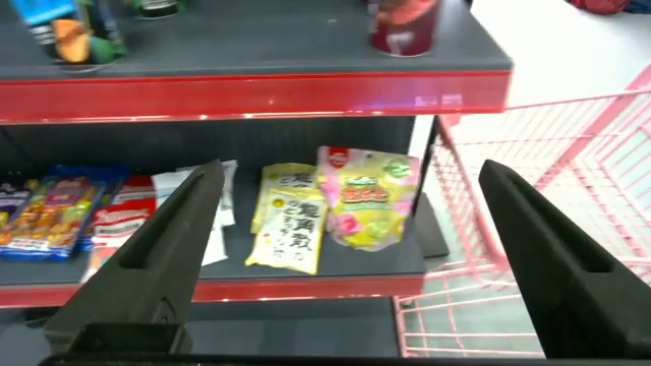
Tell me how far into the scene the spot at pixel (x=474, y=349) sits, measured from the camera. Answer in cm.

The depth is 93.3 cm.

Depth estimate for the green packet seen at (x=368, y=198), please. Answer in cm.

The depth is 57.6 cm.

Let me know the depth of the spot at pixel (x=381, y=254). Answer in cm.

I'd say 63.8 cm.

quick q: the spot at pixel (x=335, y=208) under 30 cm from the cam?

nope

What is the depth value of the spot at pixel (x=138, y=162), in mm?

The camera is 782 mm from the spot at pixel (x=138, y=162).

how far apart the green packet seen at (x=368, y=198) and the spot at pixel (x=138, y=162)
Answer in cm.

approx 55.6 cm

